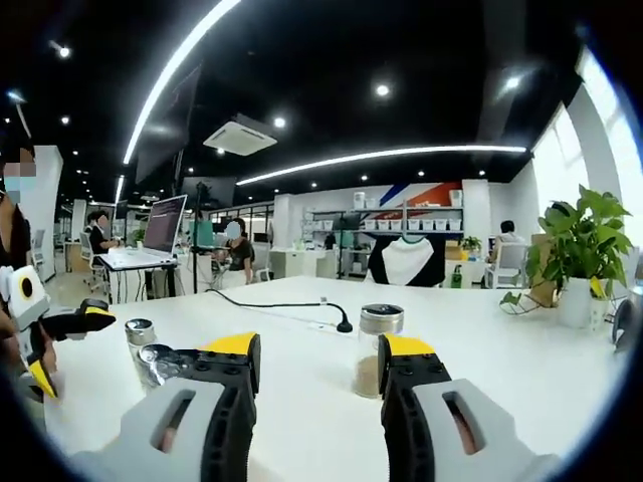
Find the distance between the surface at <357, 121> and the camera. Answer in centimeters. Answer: That's 301.6 centimeters.
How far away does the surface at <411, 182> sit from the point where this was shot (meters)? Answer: The camera is 4.854 meters from the surface at <411, 182>.
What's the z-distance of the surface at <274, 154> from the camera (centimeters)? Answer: Looks like 421.4 centimeters.
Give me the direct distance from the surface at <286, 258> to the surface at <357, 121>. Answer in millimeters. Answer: The distance is about 2570 millimeters.
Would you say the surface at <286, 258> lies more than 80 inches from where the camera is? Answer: yes
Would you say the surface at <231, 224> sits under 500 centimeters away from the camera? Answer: yes
